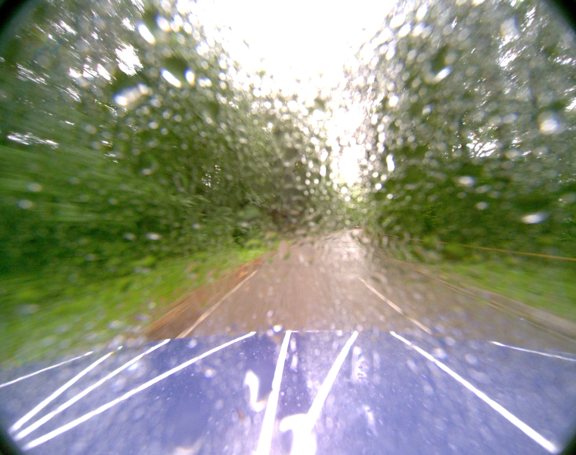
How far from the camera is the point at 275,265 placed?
29.6 ft

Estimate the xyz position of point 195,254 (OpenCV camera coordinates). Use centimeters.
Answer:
(-488, 131, 1057)

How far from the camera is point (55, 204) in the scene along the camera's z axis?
13.4 feet

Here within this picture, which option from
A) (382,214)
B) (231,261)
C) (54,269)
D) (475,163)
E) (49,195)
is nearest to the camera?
(49,195)

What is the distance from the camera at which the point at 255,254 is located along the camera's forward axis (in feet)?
36.7

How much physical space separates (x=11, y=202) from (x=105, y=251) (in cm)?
233

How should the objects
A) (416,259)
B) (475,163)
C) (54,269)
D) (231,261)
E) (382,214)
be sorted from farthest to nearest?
(382,214) > (475,163) > (416,259) > (231,261) > (54,269)

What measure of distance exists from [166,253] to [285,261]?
5.11 metres

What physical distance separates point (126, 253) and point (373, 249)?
43.7 feet

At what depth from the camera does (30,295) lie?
361 centimetres

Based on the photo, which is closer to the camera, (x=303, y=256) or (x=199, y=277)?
(x=199, y=277)

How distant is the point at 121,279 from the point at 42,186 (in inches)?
123

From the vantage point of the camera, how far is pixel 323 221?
2076 inches

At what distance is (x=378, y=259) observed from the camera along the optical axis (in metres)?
10.2

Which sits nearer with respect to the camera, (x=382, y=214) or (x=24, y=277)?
(x=24, y=277)

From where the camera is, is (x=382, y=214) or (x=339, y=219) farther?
(x=339, y=219)

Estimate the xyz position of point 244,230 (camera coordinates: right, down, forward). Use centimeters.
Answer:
(-328, 7, 1484)

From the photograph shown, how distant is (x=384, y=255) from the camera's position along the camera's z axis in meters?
11.5

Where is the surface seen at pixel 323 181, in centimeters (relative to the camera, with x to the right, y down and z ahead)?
(852, -1180, 4978)

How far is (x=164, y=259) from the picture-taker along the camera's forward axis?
26.2 ft

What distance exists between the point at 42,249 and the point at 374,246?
1620cm

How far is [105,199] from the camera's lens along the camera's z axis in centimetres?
594

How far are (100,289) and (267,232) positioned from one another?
1759 cm
